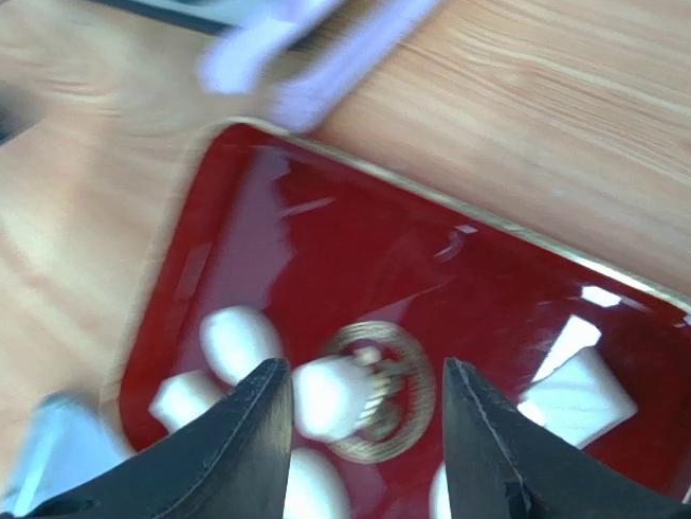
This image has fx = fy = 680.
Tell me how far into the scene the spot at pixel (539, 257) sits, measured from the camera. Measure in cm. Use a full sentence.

In camera coordinates, the spot at pixel (539, 257) has a depth of 23.9cm.

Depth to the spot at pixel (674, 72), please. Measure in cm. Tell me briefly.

The spot at pixel (674, 72) is at a depth of 22.5cm.

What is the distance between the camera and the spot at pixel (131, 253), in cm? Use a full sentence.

The distance from the camera to the spot at pixel (131, 253) comes out to 36.0cm.

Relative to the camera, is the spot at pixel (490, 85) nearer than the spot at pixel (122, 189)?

Yes.

